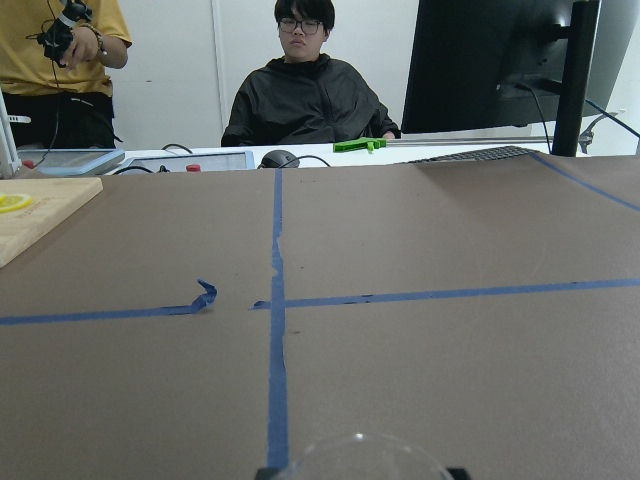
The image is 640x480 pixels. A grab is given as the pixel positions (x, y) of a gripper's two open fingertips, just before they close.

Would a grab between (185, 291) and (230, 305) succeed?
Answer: Yes

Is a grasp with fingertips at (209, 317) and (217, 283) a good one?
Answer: Yes

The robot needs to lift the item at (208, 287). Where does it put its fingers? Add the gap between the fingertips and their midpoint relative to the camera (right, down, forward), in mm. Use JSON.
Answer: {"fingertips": [[188, 294], [223, 303]], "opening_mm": 33, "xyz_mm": [-85, 45, 340]}

